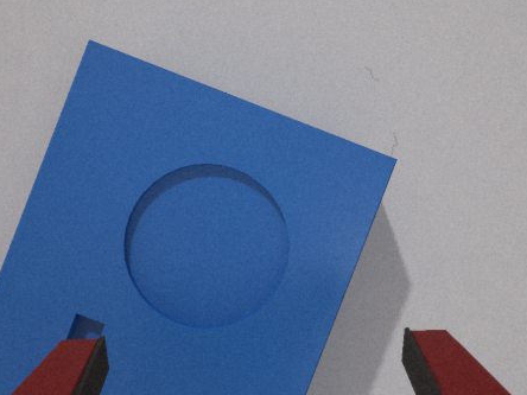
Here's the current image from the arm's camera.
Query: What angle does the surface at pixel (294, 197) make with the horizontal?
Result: 0 degrees
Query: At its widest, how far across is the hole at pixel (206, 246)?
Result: 1.8 inches
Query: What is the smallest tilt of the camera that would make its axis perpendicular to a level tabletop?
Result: 2 degrees
